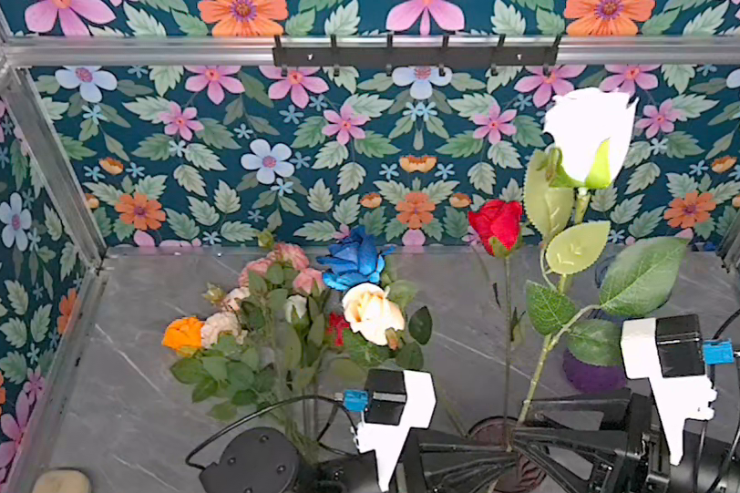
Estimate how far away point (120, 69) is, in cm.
97.9
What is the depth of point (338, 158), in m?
1.11
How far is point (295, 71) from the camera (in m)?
0.99
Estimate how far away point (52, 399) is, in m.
1.07
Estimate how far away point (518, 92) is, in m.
1.02
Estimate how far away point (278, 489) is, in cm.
45.0
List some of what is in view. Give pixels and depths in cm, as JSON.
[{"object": "blue artificial flower", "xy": [358, 260], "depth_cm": 61.1}, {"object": "orange yellow artificial rose", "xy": [184, 334], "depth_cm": 105.0}, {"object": "black hook rail", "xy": [488, 54], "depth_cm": 93.8}]
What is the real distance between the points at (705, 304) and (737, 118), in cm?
31.2
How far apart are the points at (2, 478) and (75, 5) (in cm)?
68.5
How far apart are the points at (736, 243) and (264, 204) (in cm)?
85.7
